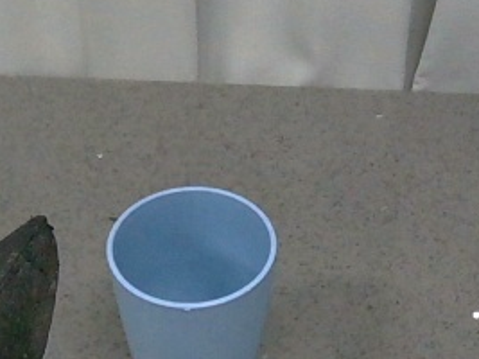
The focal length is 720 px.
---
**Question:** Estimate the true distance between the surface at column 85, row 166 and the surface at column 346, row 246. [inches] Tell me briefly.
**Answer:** I get 8.3 inches.

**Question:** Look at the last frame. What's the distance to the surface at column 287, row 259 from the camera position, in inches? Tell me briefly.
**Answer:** Roughly 19.1 inches from the viewpoint.

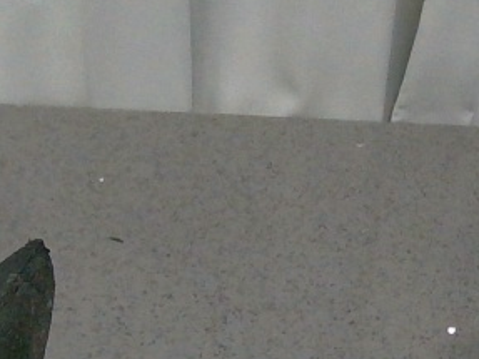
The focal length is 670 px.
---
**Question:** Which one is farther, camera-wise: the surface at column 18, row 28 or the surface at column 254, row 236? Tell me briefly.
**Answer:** The surface at column 18, row 28 sits farther back.

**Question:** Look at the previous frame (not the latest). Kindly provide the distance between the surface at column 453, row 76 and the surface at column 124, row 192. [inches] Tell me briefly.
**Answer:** About 12.5 inches apart.

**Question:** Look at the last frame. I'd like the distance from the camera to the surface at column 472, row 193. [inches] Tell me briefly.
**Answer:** Roughly 22.6 inches from the viewpoint.

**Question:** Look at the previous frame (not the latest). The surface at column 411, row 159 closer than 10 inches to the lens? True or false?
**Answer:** False

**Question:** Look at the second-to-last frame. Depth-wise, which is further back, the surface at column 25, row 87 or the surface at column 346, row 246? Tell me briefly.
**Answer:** Looks like the surface at column 25, row 87.

